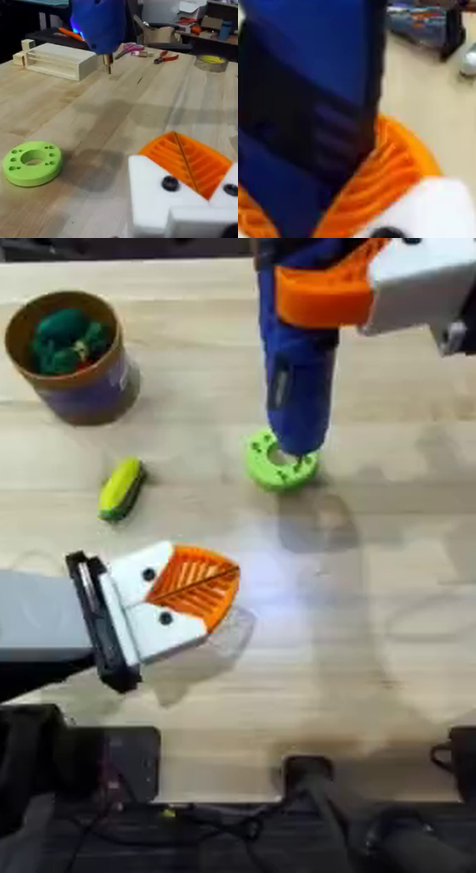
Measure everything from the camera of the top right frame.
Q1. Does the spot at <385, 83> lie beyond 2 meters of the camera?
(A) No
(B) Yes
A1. A

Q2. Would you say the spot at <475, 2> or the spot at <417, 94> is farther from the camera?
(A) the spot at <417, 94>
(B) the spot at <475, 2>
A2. B

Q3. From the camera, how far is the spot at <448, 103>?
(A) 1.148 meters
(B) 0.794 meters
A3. B

